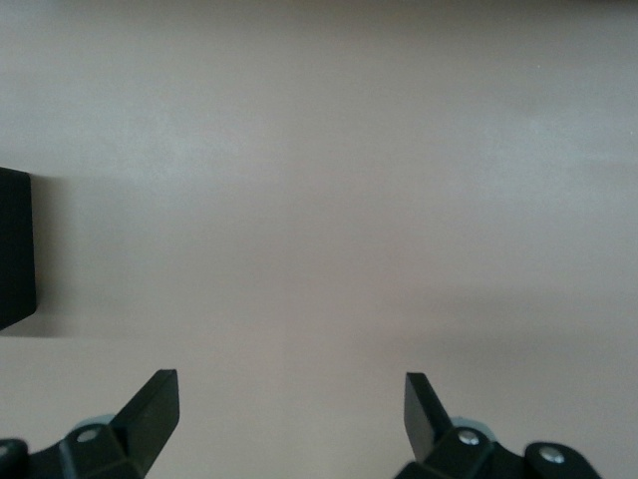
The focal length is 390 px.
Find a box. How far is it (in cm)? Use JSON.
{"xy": [15, 250], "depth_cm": 54.3}
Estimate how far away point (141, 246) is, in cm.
58.7
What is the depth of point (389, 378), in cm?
60.4
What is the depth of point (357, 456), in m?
0.616
